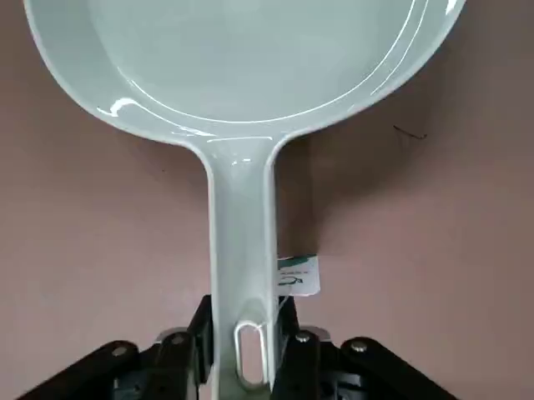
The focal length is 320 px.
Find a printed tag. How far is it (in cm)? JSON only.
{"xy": [297, 271], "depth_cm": 21.3}
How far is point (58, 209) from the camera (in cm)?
23.0
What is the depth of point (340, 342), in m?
0.216
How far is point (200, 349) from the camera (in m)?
0.122
